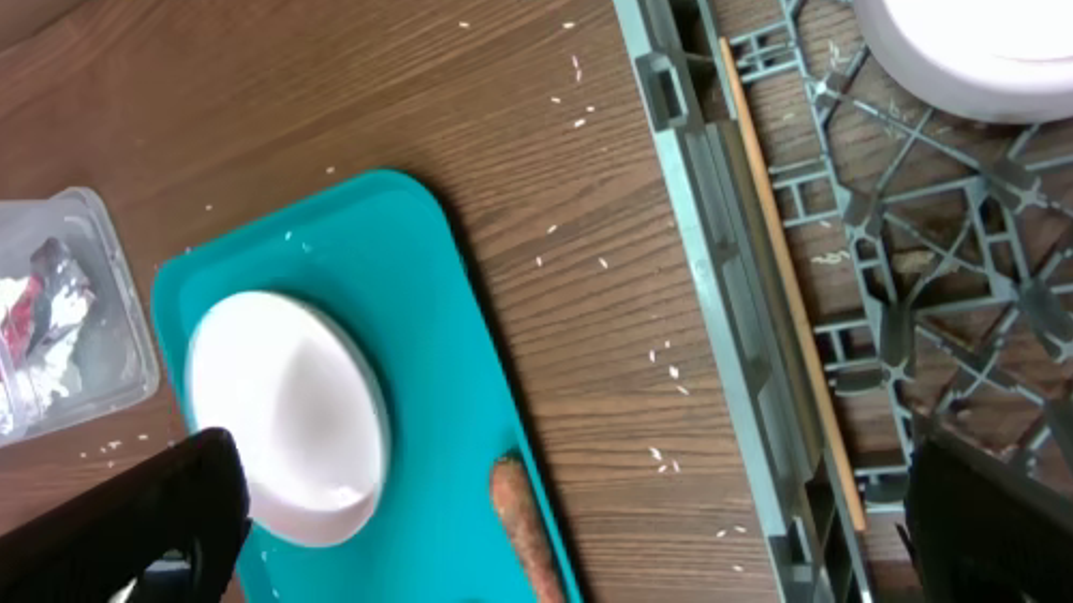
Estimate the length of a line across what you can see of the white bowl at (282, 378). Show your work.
Real span ≈ 19.0 cm
Edges: (224, 299), (362, 526)
Apparent span = √((362 - 224)² + (526 - 299)²) = 266 px
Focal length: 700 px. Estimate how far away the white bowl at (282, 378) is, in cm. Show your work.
Distance from the camera = focal length · real span / apparent span = 700 · 19.0 / 266 = 50.0 cm
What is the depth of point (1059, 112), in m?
0.235
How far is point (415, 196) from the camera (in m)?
0.434
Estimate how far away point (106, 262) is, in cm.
58.4
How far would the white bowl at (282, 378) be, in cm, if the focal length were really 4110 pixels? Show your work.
Distance from the camera = focal length · real span / apparent span = 4110 · 19.0 / 266 = 293.6 cm
